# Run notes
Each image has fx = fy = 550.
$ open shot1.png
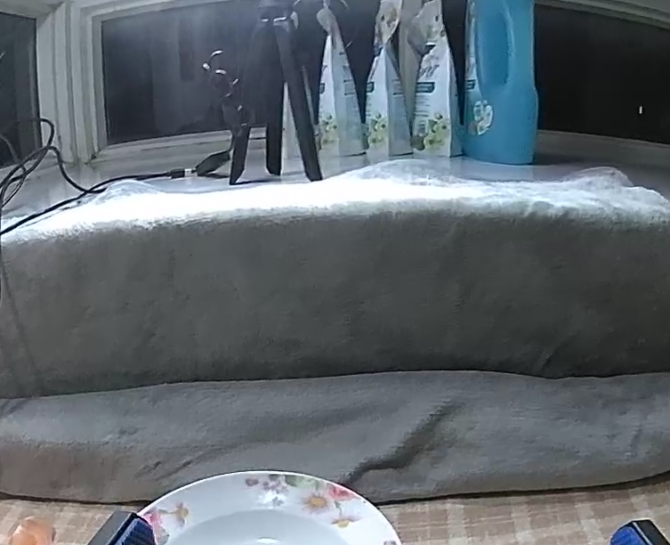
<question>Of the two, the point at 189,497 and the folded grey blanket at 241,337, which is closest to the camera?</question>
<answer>The point at 189,497</answer>
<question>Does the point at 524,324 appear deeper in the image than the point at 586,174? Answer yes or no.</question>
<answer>No</answer>
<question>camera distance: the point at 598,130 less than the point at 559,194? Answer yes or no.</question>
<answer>No</answer>
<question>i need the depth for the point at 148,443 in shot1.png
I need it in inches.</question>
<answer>14.0 inches</answer>
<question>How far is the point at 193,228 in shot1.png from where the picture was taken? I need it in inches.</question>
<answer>14.2 inches</answer>
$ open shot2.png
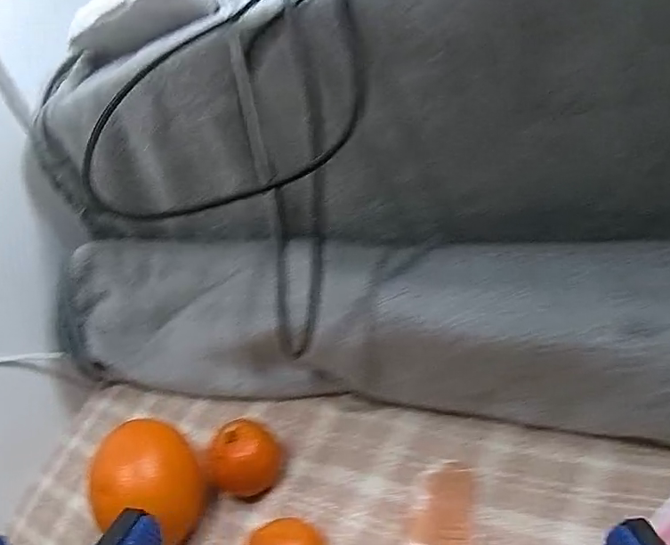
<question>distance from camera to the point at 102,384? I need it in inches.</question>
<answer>16.1 inches</answer>
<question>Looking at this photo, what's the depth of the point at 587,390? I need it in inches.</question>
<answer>8.0 inches</answer>
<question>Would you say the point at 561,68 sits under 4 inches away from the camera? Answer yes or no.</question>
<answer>No</answer>
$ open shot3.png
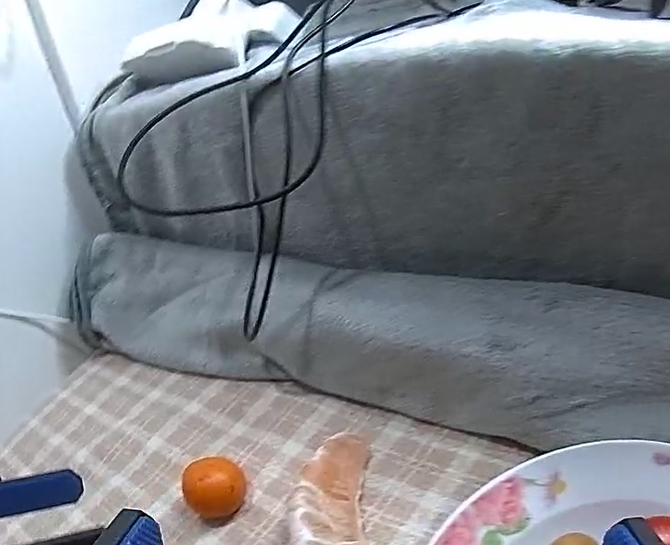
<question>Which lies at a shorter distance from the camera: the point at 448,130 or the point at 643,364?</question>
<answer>The point at 643,364</answer>
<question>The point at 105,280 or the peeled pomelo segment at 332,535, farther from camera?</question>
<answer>The point at 105,280</answer>
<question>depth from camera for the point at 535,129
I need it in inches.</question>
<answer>9.3 inches</answer>
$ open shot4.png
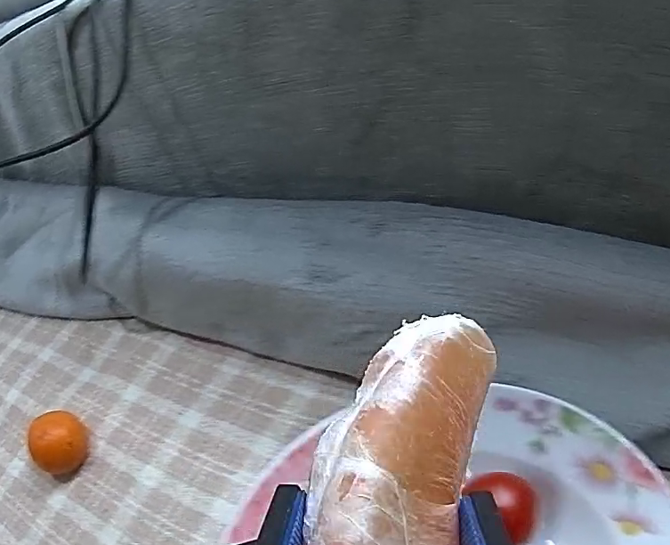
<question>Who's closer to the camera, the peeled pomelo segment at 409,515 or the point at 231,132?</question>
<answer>The peeled pomelo segment at 409,515</answer>
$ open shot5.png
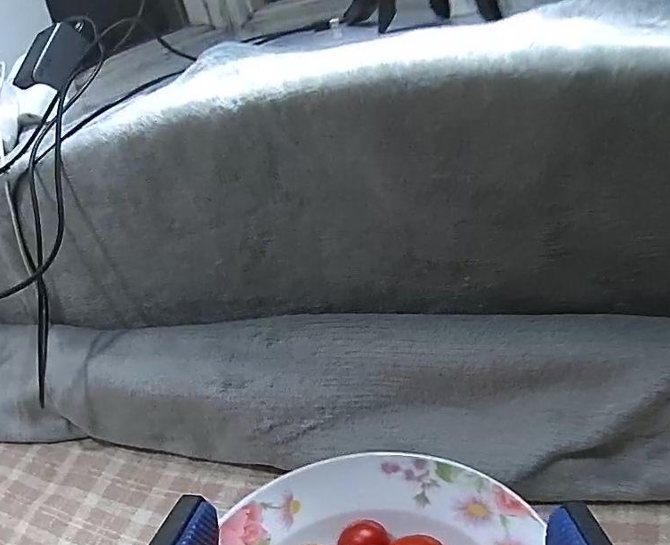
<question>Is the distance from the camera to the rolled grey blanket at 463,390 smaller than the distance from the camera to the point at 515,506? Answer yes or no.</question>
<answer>No</answer>
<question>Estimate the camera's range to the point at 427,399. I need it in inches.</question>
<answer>10.3 inches</answer>
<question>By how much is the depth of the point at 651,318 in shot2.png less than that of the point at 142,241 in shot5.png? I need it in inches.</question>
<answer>5.1 inches</answer>
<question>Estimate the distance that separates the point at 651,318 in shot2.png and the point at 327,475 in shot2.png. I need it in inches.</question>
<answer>6.6 inches</answer>
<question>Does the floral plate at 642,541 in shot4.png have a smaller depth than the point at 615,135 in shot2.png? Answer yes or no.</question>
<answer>Yes</answer>
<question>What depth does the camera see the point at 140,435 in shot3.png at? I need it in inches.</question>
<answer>14.3 inches</answer>
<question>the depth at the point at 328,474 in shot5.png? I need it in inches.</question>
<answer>9.9 inches</answer>
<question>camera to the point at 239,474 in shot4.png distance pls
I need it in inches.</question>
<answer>9.6 inches</answer>
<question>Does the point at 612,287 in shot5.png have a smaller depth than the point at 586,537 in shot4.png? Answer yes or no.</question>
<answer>No</answer>
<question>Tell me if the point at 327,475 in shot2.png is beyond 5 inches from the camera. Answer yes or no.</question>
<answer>Yes</answer>
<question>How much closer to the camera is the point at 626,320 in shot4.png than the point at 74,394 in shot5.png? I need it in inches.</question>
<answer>5.8 inches</answer>
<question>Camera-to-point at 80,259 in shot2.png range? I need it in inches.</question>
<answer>14.9 inches</answer>
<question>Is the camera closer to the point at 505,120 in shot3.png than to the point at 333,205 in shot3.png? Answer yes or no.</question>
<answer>Yes</answer>
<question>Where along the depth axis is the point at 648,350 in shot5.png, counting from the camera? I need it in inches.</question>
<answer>8.4 inches</answer>
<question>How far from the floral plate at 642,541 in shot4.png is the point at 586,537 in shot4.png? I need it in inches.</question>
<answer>0.9 inches</answer>
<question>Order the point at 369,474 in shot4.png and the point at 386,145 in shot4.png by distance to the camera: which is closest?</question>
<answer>The point at 369,474 in shot4.png</answer>
